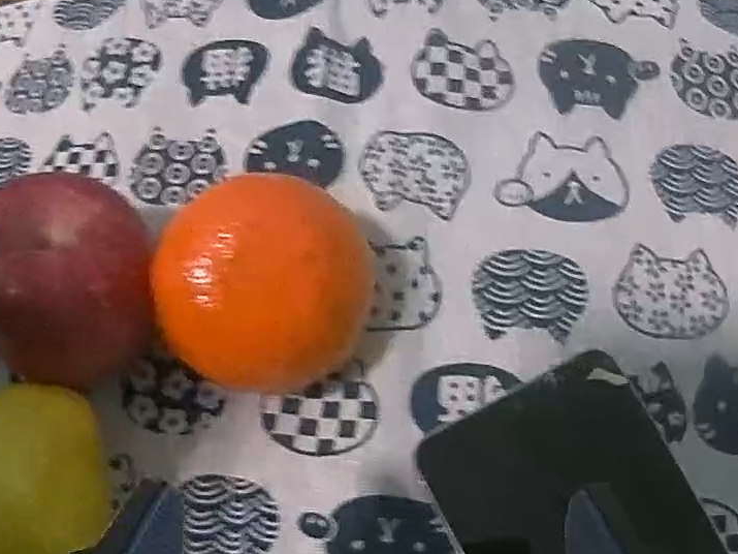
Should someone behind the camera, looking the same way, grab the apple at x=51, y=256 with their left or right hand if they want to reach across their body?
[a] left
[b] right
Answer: b
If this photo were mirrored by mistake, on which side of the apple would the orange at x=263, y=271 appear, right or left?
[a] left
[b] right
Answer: a
